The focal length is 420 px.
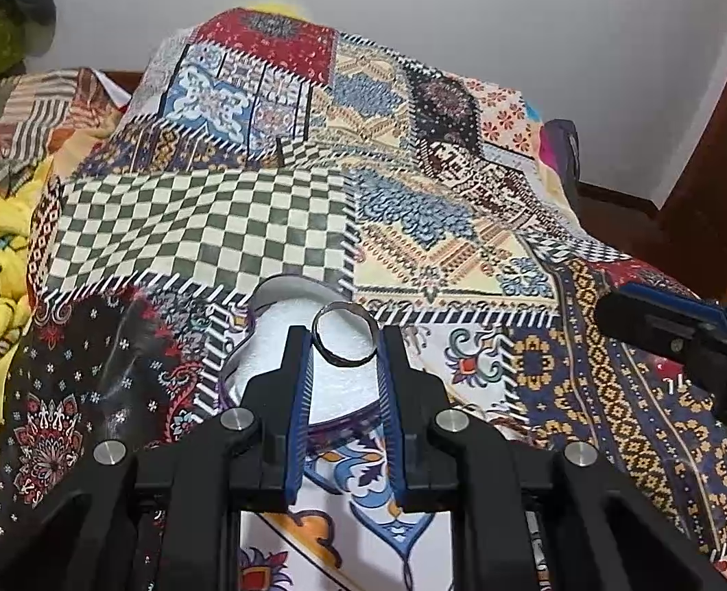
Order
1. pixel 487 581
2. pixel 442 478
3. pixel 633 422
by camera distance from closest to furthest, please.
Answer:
1. pixel 487 581
2. pixel 442 478
3. pixel 633 422

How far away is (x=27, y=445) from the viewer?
21.8 centimetres

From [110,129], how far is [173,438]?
20.51 inches

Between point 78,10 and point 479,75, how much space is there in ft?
5.109

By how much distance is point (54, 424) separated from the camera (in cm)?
22.0

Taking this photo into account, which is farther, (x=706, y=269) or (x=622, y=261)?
(x=706, y=269)

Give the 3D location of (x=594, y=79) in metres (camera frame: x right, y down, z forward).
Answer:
(0.997, -0.867, 1.409)

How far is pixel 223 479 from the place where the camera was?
68 millimetres

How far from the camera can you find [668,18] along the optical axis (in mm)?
1165

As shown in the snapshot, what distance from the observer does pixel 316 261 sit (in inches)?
11.83

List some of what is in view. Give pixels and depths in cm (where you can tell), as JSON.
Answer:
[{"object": "silver ring", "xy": [346, 336]}, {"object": "heart-shaped box", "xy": [276, 320], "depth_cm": 24.5}]

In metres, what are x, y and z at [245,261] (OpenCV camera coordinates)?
(-0.080, -0.022, 0.279)

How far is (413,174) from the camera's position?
47.5 centimetres

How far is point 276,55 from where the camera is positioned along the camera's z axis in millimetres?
596

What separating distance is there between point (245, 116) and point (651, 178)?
7.201 feet

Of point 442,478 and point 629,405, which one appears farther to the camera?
point 629,405

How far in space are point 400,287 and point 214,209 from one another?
14.7 centimetres

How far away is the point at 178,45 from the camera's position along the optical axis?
528 mm
